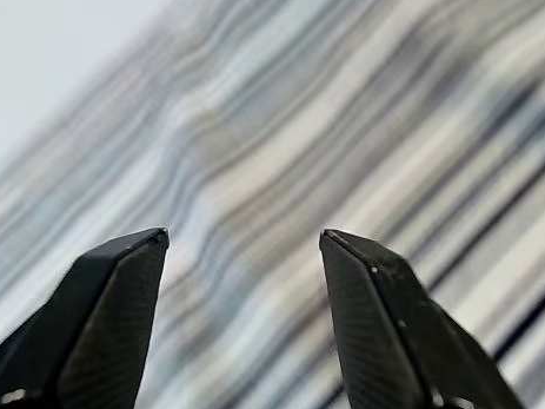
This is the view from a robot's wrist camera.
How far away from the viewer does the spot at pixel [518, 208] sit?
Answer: Roughly 5.5 inches from the viewpoint.
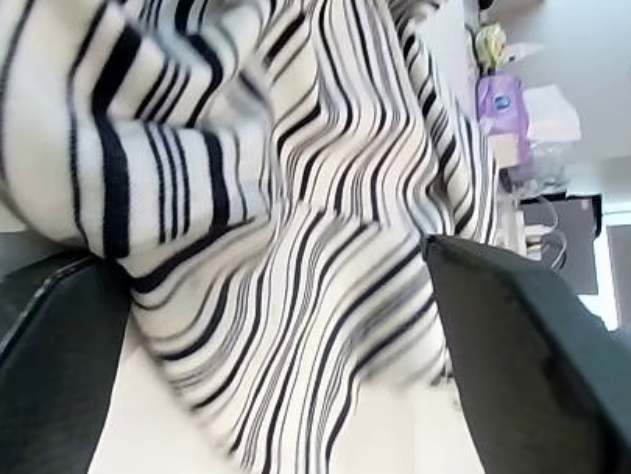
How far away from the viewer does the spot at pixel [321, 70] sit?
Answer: Roughly 5.9 inches from the viewpoint.
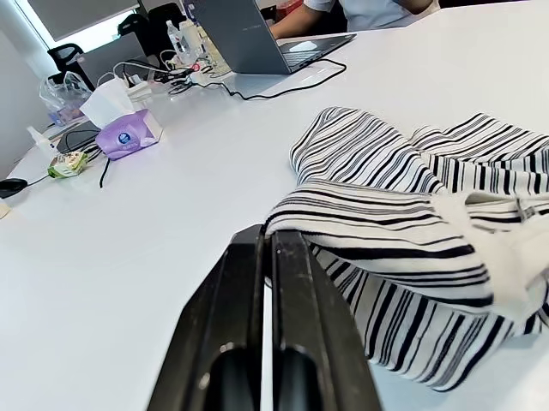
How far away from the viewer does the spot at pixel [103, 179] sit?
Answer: Roughly 22.2 inches from the viewpoint.
